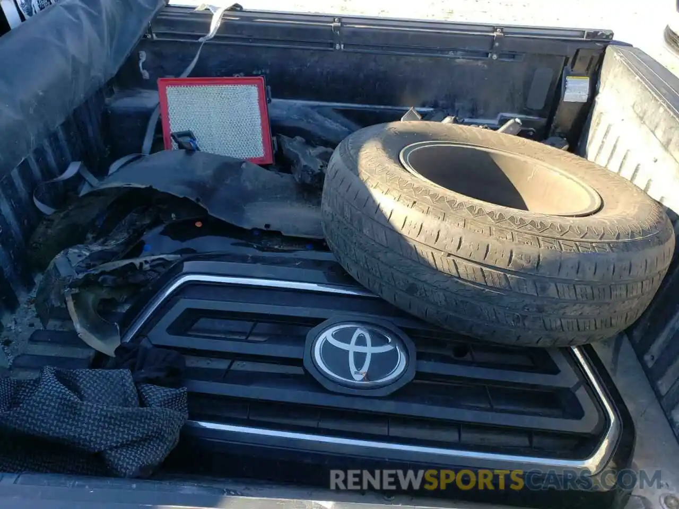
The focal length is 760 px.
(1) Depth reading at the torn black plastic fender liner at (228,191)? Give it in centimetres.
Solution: 173
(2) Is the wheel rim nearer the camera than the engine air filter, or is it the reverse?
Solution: wheel rim
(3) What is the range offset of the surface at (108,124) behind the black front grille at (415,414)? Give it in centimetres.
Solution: 73
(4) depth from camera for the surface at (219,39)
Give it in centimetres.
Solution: 195
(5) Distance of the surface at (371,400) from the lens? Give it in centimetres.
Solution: 128
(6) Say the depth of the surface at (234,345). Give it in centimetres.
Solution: 136
